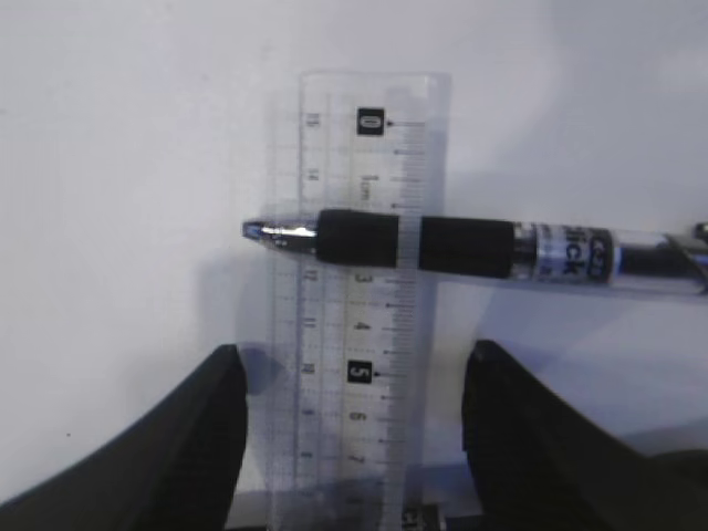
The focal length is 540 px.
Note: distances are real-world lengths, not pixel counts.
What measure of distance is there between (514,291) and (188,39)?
0.282ft

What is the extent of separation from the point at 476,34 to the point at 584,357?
7.2cm

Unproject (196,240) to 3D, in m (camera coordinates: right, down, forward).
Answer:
(-0.035, -0.001, 0.120)

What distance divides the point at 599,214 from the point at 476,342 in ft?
0.121

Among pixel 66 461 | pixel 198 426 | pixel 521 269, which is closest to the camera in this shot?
pixel 198 426

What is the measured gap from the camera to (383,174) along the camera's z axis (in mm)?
113

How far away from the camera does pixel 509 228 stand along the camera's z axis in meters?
0.106

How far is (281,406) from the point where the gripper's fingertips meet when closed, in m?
0.020

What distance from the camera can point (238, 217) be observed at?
4.64 inches

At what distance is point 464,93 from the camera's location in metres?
0.109

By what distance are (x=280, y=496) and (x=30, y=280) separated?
0.250 feet

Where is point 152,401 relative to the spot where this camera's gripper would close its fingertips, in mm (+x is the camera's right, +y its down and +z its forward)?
(-47, 12, 8)

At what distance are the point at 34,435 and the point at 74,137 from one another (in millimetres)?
74

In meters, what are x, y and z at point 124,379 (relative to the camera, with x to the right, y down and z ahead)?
(-0.054, 0.032, 0.129)

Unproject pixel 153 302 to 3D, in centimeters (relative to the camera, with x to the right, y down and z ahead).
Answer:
(-4.6, 1.3, 12.4)

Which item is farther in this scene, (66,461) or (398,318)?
(66,461)

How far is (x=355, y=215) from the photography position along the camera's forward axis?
109mm

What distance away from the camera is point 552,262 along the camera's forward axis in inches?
4.11

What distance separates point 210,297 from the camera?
0.122 meters

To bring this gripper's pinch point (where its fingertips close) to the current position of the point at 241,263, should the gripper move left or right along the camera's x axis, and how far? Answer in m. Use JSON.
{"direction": "left", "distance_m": 0.024}

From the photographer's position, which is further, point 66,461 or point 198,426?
point 66,461

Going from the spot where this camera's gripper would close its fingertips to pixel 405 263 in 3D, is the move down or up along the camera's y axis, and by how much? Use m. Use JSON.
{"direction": "up", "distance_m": 0.022}

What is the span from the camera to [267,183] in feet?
0.380

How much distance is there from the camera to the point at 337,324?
0.114 metres

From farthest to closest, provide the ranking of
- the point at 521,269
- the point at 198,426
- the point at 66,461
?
the point at 66,461 > the point at 521,269 > the point at 198,426

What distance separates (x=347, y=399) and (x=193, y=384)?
0.112 ft
